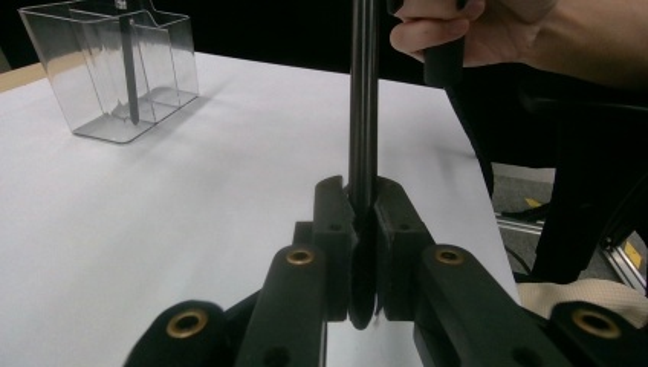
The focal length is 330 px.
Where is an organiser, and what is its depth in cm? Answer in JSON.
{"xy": [113, 45], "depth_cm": 25.3}
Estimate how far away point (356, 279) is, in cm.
8.6
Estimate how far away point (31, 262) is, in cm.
18.7
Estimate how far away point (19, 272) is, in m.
0.181
